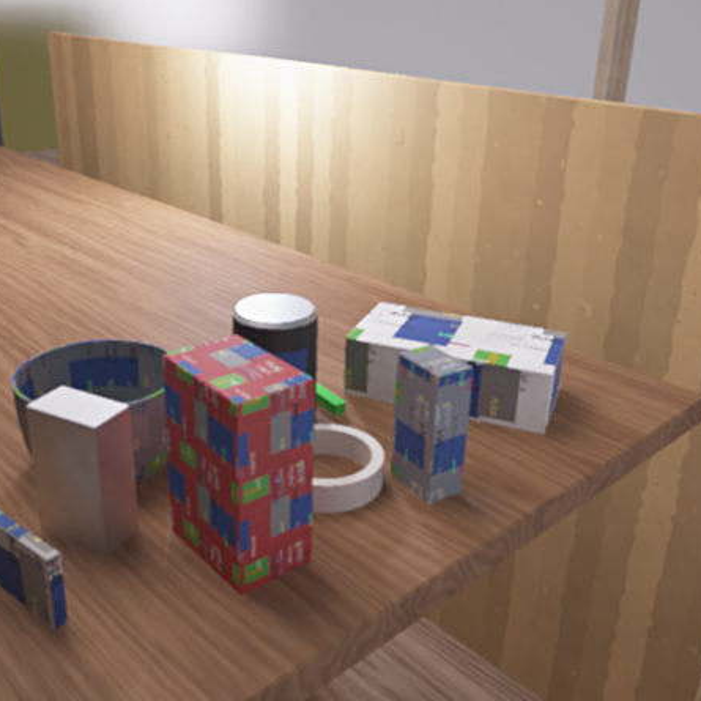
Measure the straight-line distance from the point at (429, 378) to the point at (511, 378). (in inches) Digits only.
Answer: 6.2
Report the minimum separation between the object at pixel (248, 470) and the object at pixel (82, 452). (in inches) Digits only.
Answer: 0.9
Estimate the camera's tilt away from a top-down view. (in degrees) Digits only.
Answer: 66
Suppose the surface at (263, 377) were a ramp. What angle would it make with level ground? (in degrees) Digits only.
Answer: 0
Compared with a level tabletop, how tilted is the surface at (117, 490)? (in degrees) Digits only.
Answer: 90
